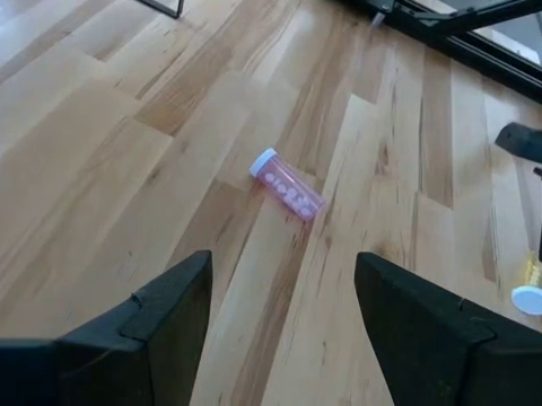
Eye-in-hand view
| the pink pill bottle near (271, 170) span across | 2.2 cm |
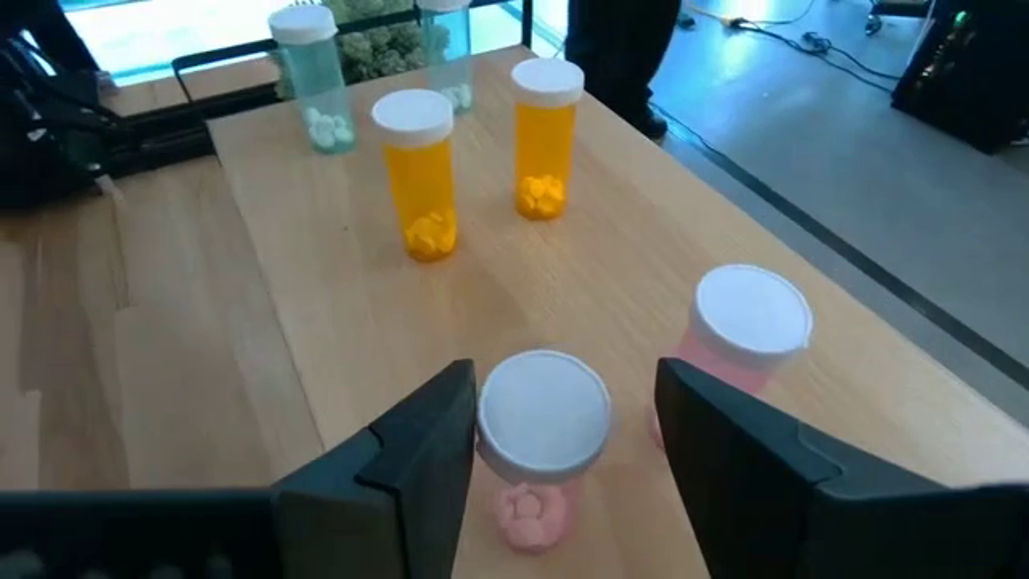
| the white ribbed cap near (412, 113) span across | 2.5 cm |
